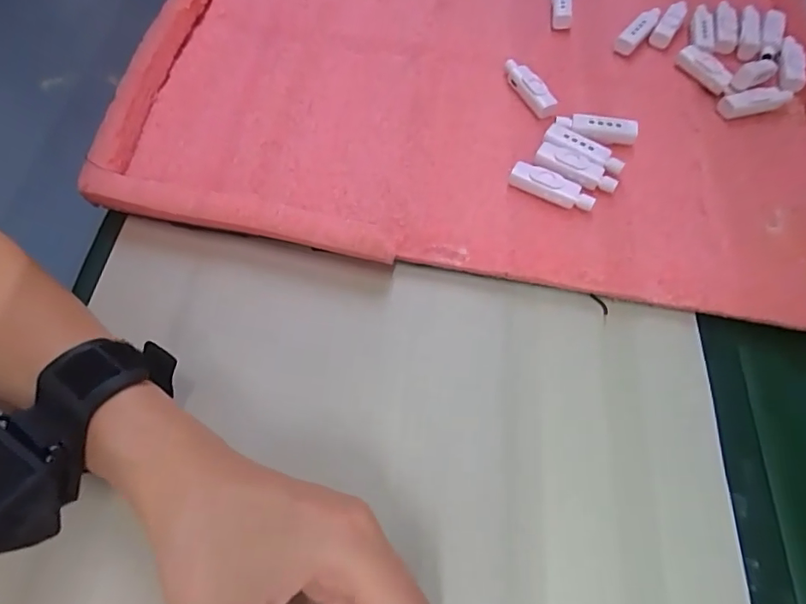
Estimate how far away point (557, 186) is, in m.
0.320
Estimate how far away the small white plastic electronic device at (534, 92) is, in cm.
36.9
